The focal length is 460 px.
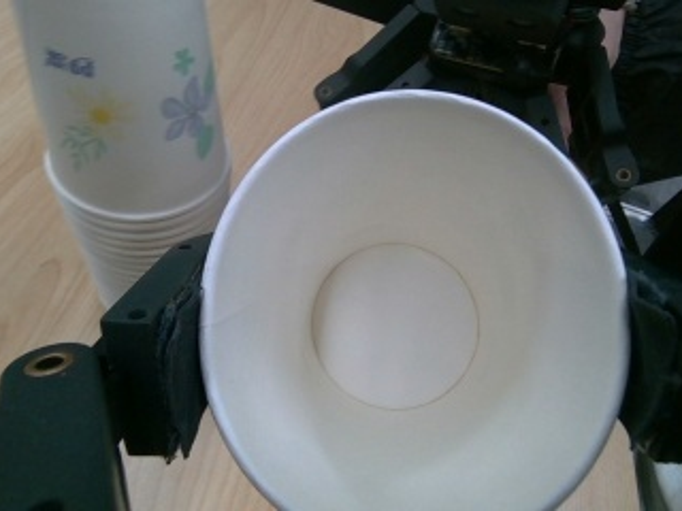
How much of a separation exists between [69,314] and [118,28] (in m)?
0.17

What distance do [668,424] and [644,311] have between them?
17mm

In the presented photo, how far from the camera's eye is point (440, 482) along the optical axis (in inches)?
3.23

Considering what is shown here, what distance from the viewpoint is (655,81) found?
0.776ft

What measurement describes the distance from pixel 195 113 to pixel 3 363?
0.17 metres

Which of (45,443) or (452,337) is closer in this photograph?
(45,443)

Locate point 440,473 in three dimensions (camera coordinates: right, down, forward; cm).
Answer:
(1.8, 4.0, 8.4)

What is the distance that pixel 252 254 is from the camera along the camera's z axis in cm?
8.6

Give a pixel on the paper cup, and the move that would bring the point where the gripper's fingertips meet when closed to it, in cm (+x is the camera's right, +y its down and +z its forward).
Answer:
[395, 320], offset (0.3, 1.4, 0.3)

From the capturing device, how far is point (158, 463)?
214 mm

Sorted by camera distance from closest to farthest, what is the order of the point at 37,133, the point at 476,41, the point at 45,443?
the point at 45,443, the point at 476,41, the point at 37,133

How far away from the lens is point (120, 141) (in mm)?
154

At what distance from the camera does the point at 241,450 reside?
2.91 inches

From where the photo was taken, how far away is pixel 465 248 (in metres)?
0.10

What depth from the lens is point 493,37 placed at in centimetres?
17.9

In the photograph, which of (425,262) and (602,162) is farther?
(602,162)

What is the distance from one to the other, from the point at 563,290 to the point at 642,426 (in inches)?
1.00

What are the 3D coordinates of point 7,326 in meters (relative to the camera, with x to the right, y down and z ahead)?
(-0.170, 0.036, 0.236)
